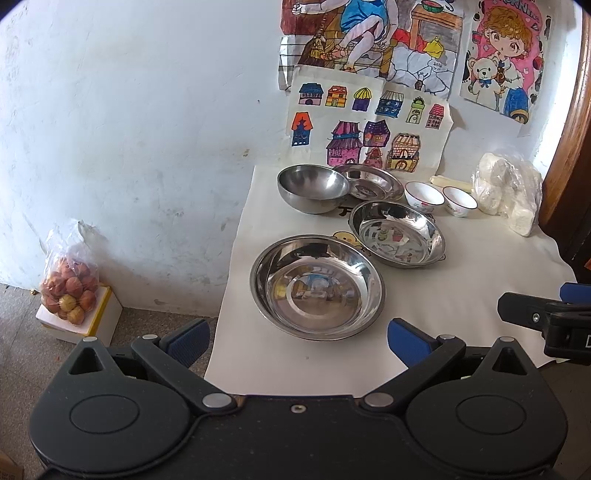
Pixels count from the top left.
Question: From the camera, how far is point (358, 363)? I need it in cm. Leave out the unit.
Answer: 27.6

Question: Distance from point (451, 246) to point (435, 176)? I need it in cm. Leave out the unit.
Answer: 25.0

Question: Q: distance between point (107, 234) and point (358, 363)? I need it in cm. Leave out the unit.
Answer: 82.0

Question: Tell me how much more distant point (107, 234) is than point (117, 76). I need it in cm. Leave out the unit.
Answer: 30.2

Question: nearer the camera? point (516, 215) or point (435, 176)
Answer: point (516, 215)

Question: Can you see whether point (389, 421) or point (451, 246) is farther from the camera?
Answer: point (451, 246)

